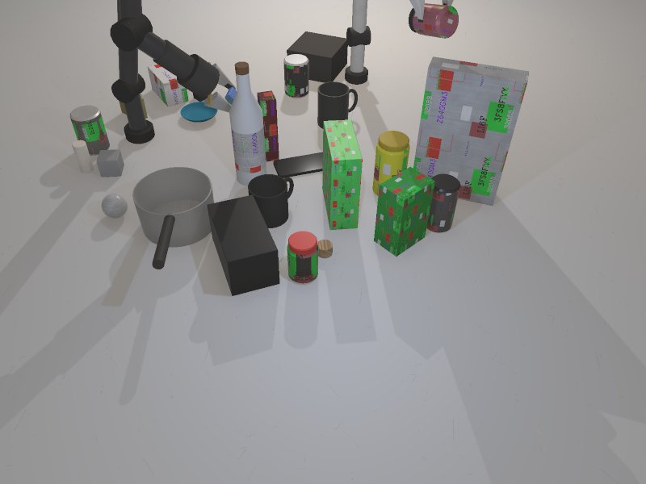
The actual distance between the phone seen at (299,164) and the mug seen at (333,104) is close to 0.21 m.
Comparing the box seen at (468,124) and the phone seen at (299,164), the smaller distance from the camera belongs to the box.
In terms of distance to the camera, between point (309,51) and point (441,207) the larger belongs to point (309,51).
